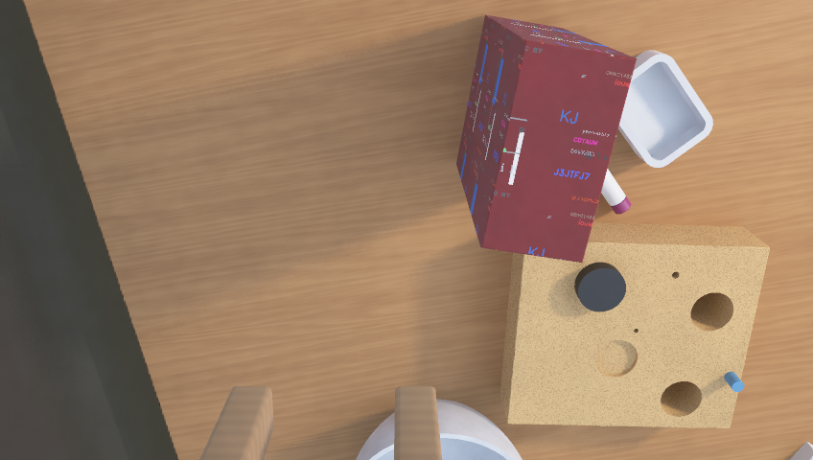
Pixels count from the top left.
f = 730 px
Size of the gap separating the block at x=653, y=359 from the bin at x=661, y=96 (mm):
59
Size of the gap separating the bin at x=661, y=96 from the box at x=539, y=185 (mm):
42
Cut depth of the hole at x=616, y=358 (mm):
5
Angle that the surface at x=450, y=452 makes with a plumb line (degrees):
90
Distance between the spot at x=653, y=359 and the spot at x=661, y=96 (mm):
228
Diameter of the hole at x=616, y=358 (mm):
37
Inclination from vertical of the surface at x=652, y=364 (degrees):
90
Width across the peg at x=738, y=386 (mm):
11
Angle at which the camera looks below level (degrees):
70
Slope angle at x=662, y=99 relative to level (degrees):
0
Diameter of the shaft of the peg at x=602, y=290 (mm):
40
